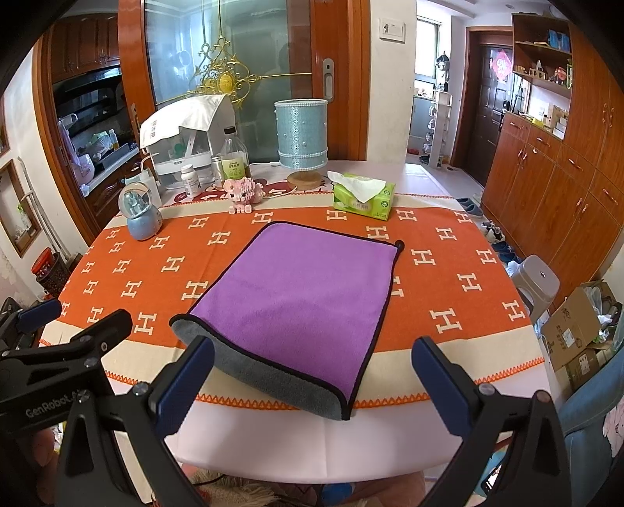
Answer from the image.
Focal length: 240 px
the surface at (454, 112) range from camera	2.22 m
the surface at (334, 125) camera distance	0.72 m
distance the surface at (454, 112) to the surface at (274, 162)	2.96 m
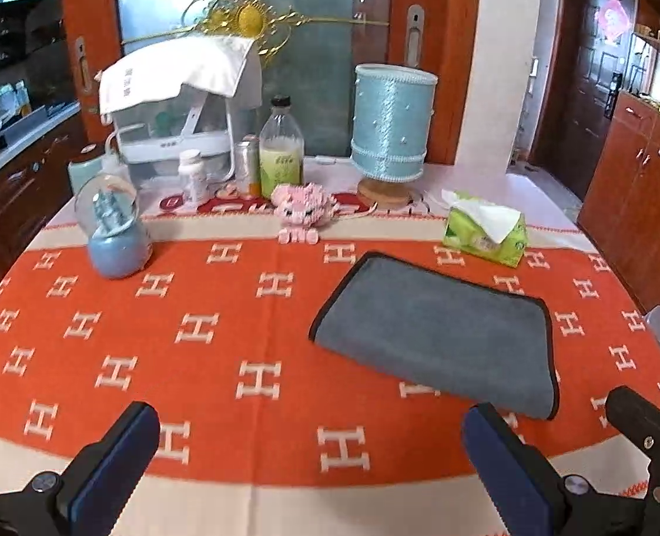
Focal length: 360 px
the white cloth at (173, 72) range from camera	0.53 m
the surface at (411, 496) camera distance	0.28 m
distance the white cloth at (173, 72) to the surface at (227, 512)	0.65 m
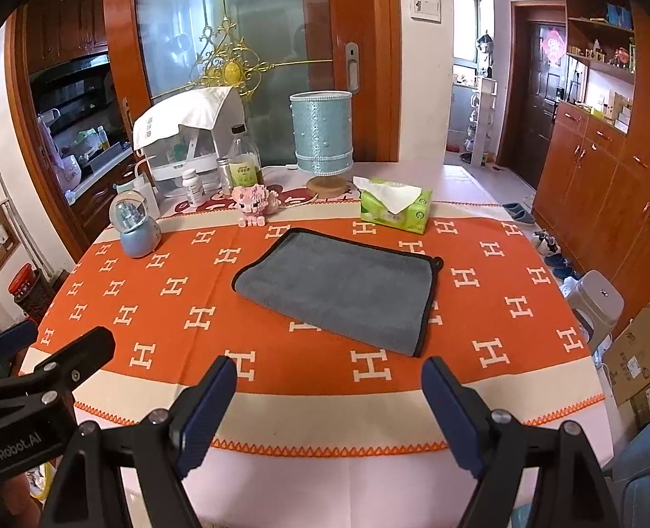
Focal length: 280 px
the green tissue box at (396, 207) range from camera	0.49 m
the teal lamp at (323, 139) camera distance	0.55 m
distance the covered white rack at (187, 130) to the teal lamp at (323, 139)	0.38 m
